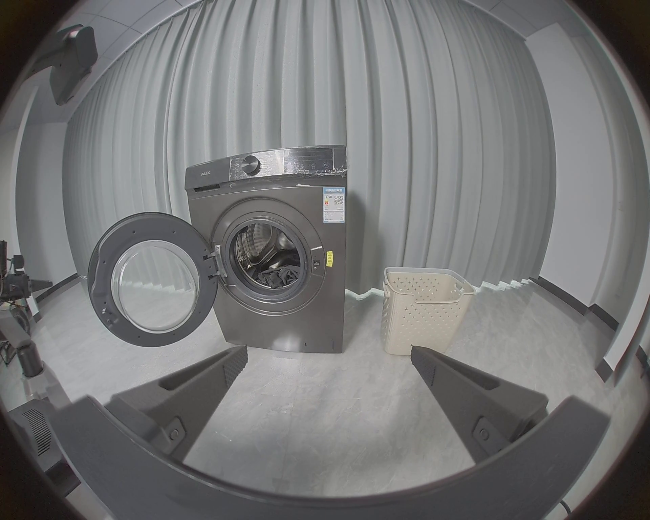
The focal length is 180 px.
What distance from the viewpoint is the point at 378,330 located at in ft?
2.938

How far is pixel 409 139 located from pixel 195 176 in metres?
1.108

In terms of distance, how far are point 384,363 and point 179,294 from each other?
1.594m

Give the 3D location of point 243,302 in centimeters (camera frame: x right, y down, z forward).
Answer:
(-33.9, 18.1, 68.4)

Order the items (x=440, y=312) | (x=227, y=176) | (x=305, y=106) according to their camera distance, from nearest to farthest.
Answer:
1. (x=227, y=176)
2. (x=440, y=312)
3. (x=305, y=106)

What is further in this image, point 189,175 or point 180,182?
point 180,182

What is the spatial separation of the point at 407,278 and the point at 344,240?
0.468 meters

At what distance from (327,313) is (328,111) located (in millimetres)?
1061

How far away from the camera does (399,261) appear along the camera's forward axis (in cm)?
114.7

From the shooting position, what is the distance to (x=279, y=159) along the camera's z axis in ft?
1.583

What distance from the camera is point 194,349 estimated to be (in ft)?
2.370

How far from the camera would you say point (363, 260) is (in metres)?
1.132

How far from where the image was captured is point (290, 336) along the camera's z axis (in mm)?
720

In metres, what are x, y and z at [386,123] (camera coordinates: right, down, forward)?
(0.370, -0.813, 0.856)

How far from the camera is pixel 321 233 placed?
55.8 centimetres

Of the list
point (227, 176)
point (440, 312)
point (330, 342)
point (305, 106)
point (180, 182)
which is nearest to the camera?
point (227, 176)

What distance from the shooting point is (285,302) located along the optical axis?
66.4 centimetres

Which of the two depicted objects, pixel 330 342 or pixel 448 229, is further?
pixel 448 229

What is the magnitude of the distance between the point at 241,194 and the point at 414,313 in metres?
0.762

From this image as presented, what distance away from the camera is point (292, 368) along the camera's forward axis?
2.240 ft

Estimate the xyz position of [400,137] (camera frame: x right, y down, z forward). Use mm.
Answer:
(452, -727, 871)

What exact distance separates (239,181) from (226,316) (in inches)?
22.65

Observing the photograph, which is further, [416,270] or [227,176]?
[416,270]
